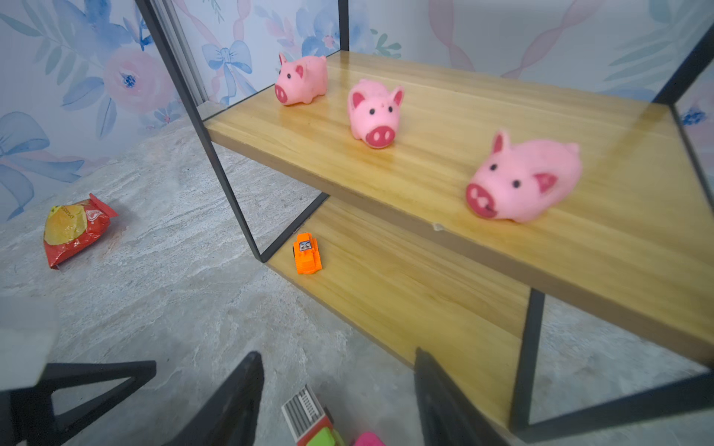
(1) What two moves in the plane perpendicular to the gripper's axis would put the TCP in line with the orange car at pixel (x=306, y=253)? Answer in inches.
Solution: Left by 1.3 inches and down by 2.8 inches
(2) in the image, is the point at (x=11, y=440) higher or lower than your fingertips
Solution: Lower
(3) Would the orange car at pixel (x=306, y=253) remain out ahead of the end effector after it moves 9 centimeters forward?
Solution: Yep
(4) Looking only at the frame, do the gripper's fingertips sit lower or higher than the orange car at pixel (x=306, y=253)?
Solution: Lower
